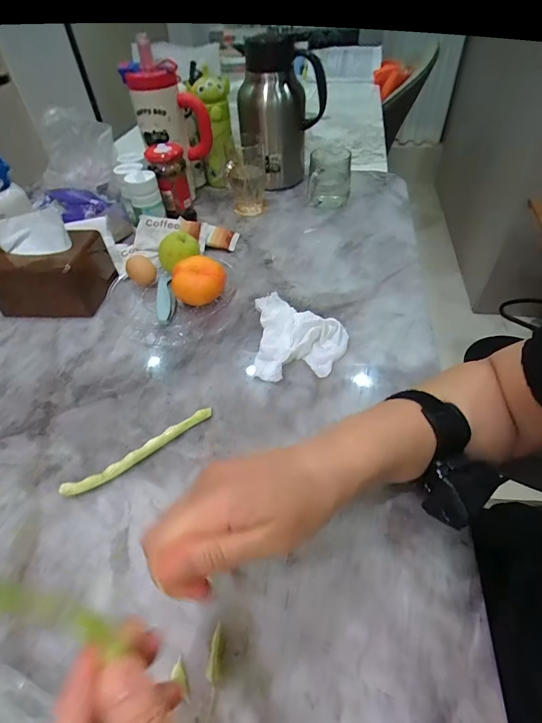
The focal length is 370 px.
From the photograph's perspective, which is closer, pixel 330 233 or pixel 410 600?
pixel 410 600

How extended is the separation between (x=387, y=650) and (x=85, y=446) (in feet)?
1.080

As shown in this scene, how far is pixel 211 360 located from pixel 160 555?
11.57 inches

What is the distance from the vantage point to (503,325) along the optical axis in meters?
1.733

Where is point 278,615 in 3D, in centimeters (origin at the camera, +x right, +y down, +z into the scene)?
(0.6, 19.3, 28.1)

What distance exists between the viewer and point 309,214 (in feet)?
2.400

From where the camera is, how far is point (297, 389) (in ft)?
1.418

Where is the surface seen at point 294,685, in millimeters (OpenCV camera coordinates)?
(16, 224, 256)

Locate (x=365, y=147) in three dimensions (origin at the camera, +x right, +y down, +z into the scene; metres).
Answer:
(0.266, -0.602, 1.041)

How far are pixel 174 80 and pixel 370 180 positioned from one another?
0.480 m

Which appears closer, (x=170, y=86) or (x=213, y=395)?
(x=213, y=395)

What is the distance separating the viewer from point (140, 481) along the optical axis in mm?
363

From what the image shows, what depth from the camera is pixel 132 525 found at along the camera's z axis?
0.335 meters

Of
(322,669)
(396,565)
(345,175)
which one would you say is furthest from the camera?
(345,175)

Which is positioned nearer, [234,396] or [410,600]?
[410,600]

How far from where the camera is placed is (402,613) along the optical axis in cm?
27.7

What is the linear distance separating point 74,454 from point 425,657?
0.356 meters

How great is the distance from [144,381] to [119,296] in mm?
172

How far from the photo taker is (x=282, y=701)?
9.88 inches

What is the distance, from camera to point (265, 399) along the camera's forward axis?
16.73 inches

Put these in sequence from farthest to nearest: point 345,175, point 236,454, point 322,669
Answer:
point 345,175, point 236,454, point 322,669

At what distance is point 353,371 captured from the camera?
1.443 feet

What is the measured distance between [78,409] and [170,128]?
0.508 m
